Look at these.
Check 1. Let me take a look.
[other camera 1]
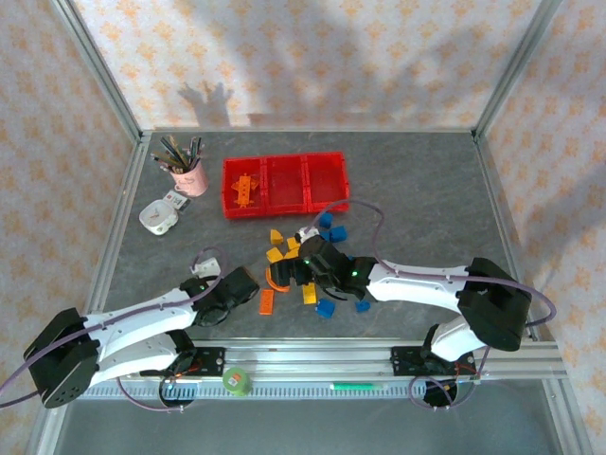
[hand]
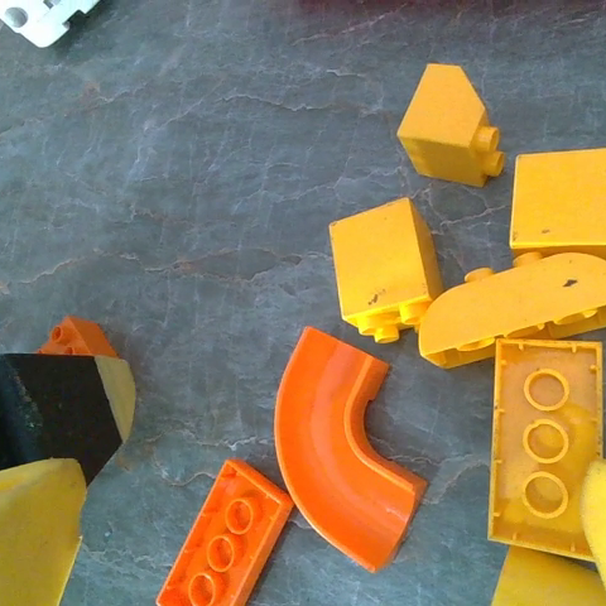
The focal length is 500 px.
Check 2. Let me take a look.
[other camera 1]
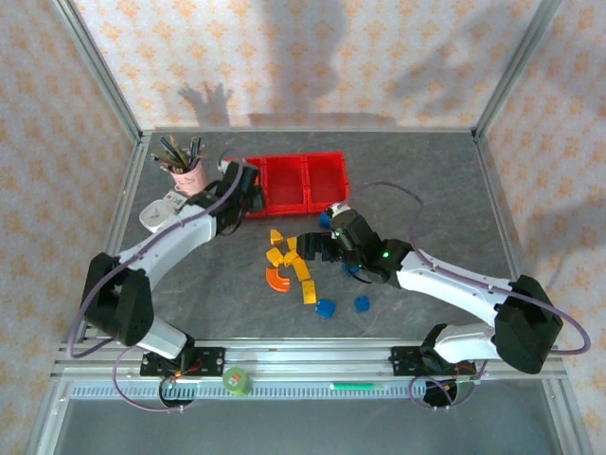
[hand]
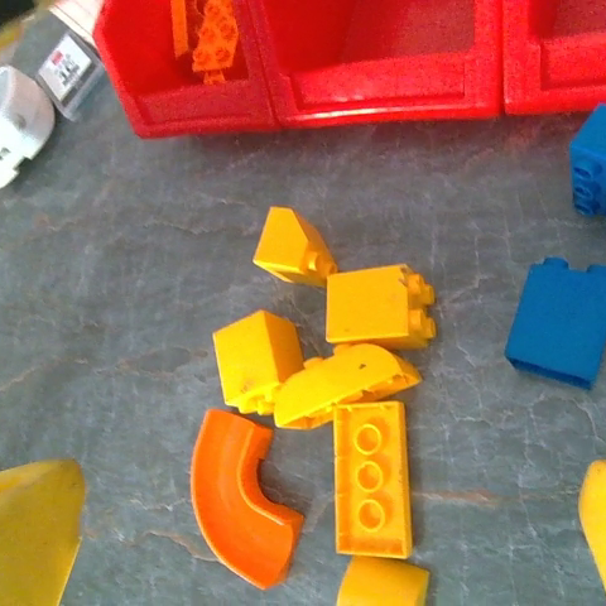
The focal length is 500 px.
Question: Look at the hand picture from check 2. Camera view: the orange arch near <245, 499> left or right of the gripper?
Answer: That's left.

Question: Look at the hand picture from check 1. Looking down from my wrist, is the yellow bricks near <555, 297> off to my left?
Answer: no

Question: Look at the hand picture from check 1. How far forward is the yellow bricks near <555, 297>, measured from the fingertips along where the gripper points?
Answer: 2.4 inches.

